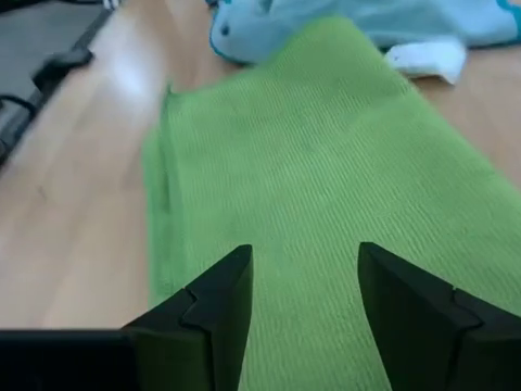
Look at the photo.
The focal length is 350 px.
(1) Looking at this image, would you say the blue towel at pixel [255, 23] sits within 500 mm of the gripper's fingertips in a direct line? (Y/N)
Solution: Y.
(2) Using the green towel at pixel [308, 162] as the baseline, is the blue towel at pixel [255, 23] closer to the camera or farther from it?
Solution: farther
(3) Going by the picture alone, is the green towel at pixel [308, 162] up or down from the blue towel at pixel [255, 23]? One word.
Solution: down
